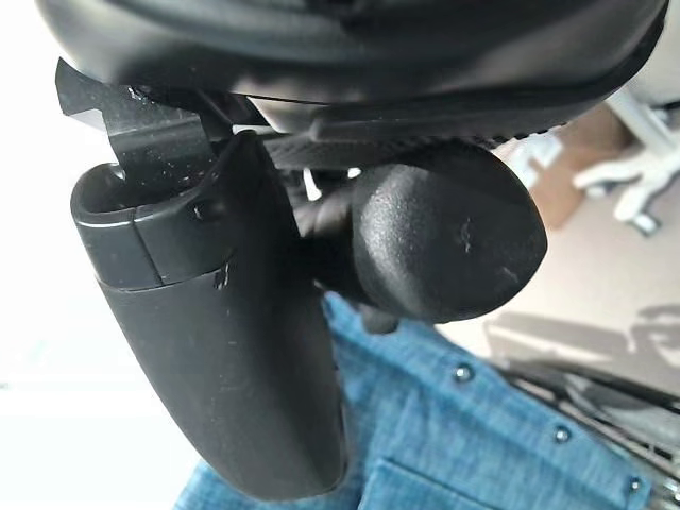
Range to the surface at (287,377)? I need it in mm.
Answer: 71 millimetres
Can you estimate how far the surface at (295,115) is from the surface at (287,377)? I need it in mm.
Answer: 54 millimetres
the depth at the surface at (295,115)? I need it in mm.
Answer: 56 millimetres
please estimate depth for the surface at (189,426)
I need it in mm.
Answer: 72 millimetres
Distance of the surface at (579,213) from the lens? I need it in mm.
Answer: 873 millimetres
